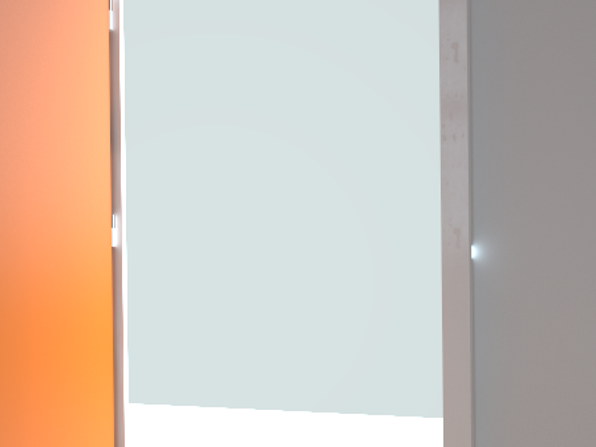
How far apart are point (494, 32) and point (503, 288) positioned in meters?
0.60

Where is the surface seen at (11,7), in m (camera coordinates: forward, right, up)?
(2.72, -0.67, 0.51)

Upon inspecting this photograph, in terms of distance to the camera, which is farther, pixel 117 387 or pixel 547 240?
pixel 117 387

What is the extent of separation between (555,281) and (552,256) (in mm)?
58

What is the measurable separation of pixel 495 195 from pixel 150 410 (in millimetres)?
14568

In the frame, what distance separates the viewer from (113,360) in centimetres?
311

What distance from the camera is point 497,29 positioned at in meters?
2.84

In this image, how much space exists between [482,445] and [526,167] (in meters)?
0.66

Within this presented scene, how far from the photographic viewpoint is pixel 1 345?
8.69ft

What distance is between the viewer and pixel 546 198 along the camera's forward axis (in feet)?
9.19

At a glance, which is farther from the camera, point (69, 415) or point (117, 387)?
point (117, 387)

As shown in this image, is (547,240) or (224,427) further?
(224,427)

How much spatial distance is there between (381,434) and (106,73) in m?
12.1

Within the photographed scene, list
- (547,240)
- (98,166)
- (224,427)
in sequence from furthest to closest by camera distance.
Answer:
(224,427) > (98,166) > (547,240)

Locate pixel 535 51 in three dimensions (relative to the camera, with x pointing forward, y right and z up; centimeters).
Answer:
(282, 54, 40)

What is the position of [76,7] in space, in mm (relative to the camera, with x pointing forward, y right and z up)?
(2967, -563, 550)

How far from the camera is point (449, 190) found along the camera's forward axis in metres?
2.84

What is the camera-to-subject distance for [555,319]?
9.14ft

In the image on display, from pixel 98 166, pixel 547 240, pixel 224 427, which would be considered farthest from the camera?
pixel 224 427

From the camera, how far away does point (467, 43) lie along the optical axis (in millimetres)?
2842

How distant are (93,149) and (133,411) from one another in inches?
557

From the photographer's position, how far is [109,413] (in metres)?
3.06

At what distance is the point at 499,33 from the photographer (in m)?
2.84
